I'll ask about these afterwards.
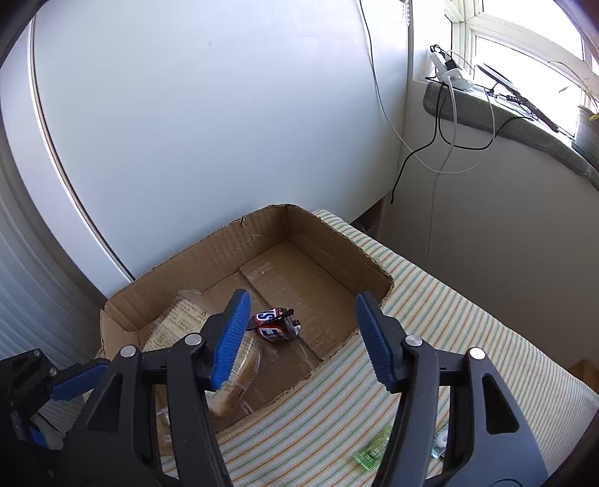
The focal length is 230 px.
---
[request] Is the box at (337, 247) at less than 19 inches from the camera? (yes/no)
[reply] Yes.
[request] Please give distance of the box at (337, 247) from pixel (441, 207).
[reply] About 15.6 inches.
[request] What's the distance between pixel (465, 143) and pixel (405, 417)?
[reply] About 20.5 inches.
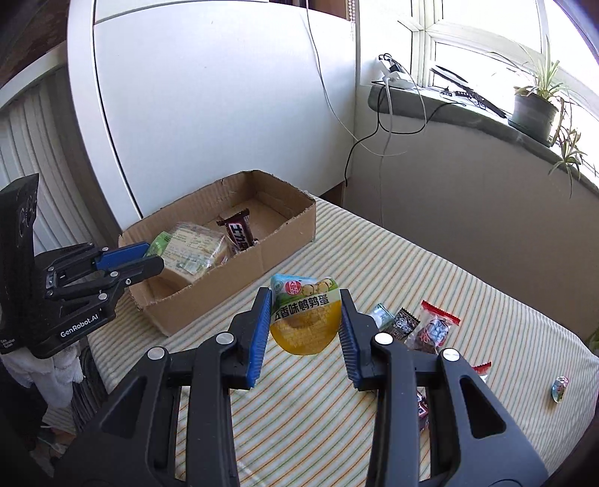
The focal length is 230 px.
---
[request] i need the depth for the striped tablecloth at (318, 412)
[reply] About 6.5 inches.
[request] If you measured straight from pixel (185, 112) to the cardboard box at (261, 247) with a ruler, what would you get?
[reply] About 9.7 inches.
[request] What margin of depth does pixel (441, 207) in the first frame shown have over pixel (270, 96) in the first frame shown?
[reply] About 9.9 inches.
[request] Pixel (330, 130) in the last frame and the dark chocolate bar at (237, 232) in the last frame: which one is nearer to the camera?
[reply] The dark chocolate bar at (237, 232) in the last frame.
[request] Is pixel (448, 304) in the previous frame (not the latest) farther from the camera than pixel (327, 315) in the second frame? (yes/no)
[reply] Yes.
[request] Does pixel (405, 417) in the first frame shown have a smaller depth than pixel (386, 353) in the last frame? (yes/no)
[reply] Yes.
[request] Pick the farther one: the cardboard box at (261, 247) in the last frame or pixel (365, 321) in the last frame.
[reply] The cardboard box at (261, 247) in the last frame.
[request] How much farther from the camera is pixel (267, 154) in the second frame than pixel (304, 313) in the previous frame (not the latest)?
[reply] 8.9 inches.
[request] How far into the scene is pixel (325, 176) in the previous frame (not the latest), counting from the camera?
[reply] About 14.8 inches.
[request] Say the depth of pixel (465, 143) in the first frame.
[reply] About 14.5 inches.
